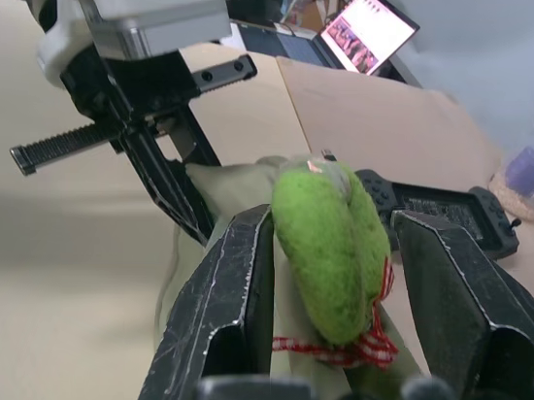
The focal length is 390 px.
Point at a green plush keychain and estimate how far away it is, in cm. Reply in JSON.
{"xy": [331, 234], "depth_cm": 8.3}
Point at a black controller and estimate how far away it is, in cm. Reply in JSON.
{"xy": [476, 210], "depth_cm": 45.8}
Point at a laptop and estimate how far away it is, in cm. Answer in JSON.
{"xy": [367, 31], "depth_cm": 102.7}
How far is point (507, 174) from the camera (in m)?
0.550
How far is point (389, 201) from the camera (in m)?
0.392
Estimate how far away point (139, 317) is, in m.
0.256
